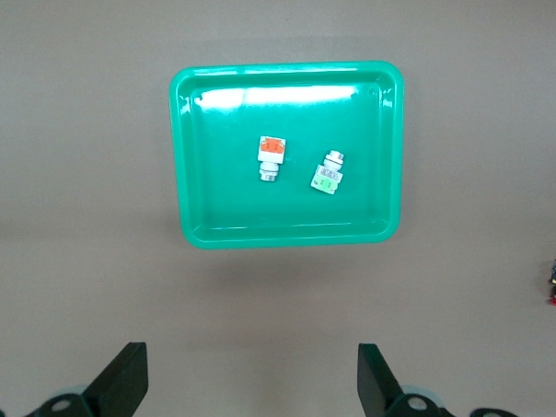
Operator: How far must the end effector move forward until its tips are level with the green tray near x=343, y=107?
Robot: ~38.8 centimeters.
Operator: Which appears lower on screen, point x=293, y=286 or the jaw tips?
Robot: The jaw tips.
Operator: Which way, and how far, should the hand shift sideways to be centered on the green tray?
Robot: Right by 11.1 centimeters.
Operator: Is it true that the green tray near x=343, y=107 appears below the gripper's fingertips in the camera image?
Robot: No.
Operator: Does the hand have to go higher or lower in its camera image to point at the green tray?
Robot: Up.
